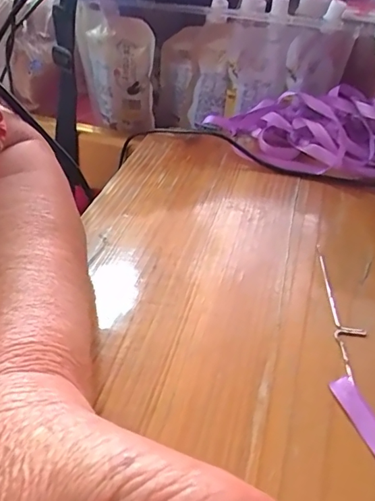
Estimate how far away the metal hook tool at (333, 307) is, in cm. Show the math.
Opposite edges: (317, 248), (353, 380)
True size across the view ≈ 7.5 cm
Size in the image = √((353 − 317)² + (380 − 248)²) = 137 px
Focal length ≈ 480 px
Distance from the camera = focal length × true size / size in the image = 480 × 7.5 / 137 = 26.3 cm
